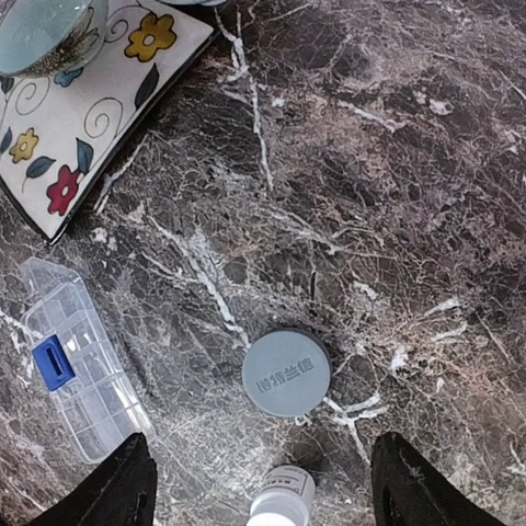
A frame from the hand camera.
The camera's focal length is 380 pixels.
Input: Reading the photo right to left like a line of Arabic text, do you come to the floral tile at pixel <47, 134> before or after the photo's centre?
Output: after
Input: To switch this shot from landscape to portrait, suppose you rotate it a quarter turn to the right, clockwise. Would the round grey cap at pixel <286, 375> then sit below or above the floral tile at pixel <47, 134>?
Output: below
